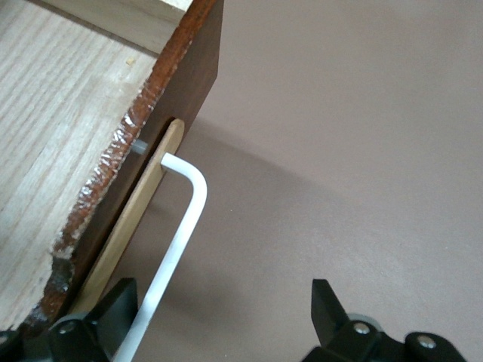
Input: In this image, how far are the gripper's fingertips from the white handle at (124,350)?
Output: 5.7cm
